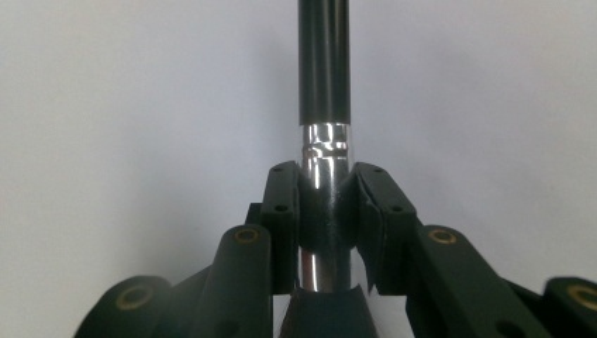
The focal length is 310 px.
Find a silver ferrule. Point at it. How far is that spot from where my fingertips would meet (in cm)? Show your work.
Where the fingertips would meet: pixel (322, 186), depth ≈ 11.2 cm
Silver ferrule: pixel (325, 154), depth ≈ 8.0 cm
Ahead = object depth − fingertip depth = 8.0 − 11.2 = -3.2 cm
Right of the fingertips ≈ -0.1 cm
Down from the fingertips ≈ -1.0 cm
Distance = √(ahead² + right² + down²) = √((-3.2)² + (-0.1)² + (-1.0)²) = 3.4 cm
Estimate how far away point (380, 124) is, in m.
0.16
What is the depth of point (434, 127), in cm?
15.6
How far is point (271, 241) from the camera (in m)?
0.07
